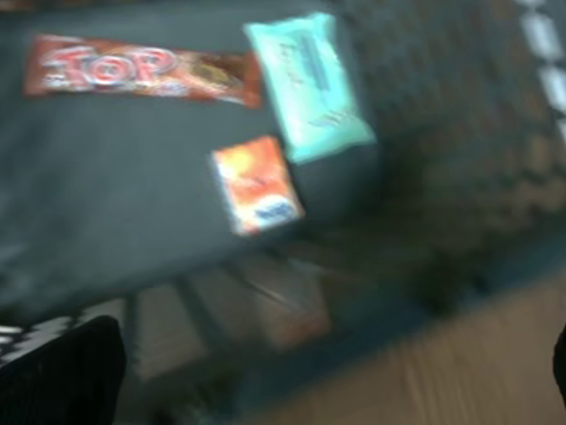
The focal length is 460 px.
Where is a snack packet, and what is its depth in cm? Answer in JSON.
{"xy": [312, 97], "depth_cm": 42.3}
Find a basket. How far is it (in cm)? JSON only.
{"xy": [55, 221], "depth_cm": 34.3}
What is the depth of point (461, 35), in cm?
32.6
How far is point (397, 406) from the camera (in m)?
0.453
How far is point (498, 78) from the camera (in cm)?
30.8
